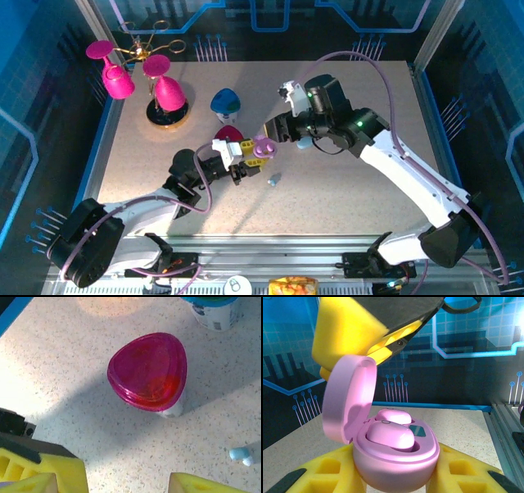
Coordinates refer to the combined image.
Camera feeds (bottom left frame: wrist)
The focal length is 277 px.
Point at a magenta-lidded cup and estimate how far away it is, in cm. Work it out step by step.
Pixel: (149, 372)
Opposite edges: (106, 369), (186, 377)
Span in pixels = √((186 - 106)² + (377 - 369)²) = 80 px
Actual span ≈ 9.3 cm
Depth = focal length × actual span / span in pixels = 277 × 9.3 / 80 = 32.2 cm
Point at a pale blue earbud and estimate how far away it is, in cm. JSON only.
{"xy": [241, 455], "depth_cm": 32.5}
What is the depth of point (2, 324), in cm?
66.4
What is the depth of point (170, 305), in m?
0.47
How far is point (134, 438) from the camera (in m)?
0.41
